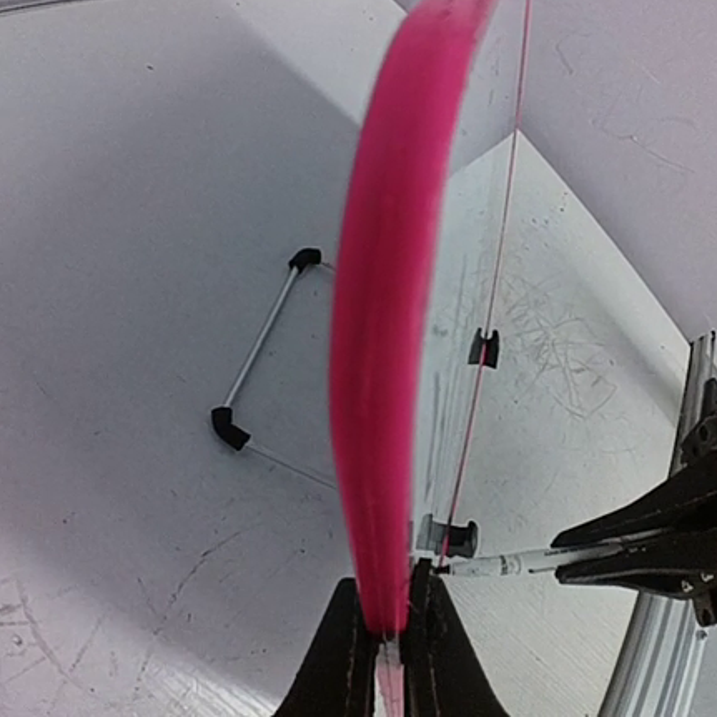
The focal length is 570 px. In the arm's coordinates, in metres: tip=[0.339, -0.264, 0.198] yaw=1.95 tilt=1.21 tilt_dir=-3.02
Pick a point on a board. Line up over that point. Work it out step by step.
Board: pixel (400, 217)
Where the gripper would land: (161, 636)
Error right in the image ~ -0.041 m (measured in the arm's xy plane; from this camera angle, the point appears right of the landing spot)
Error up in the image ~ 0.016 m
Image right, in the arm's axes = (cos(yaw), sin(yaw)) = (cos(1.95), sin(1.95)) = (-0.370, 0.929)
Image up, in the arm's axes = (-sin(yaw), cos(yaw)) = (-0.929, -0.370)
Move = error right * image right + error up * image up = -0.041 * (-0.370, 0.929) + 0.016 * (-0.929, -0.370) = (0.000, -0.044) m
Target = tip + move = (0.339, -0.264) + (0.000, -0.044) = (0.339, -0.308) m
Length of the move = sqrt(0.000**2 + (-0.044)**2) = 0.044 m
Lined up before moving (within 0.02 m)? 0.044 >= 0.02, so no
